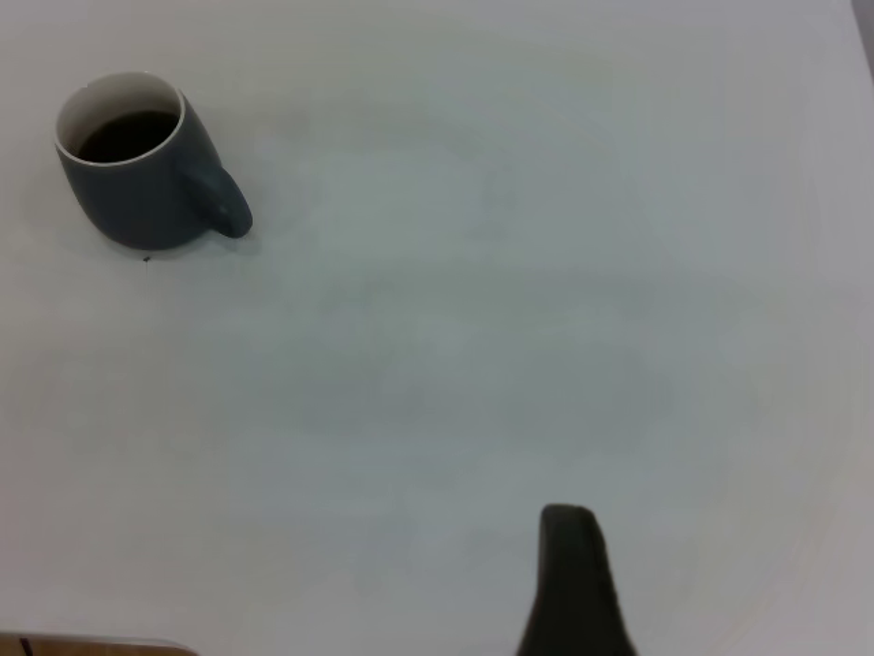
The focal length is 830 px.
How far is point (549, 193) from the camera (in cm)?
59.3
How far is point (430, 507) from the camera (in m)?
0.481
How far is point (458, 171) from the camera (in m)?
0.603
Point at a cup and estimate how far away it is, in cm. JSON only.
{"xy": [137, 164], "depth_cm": 49.9}
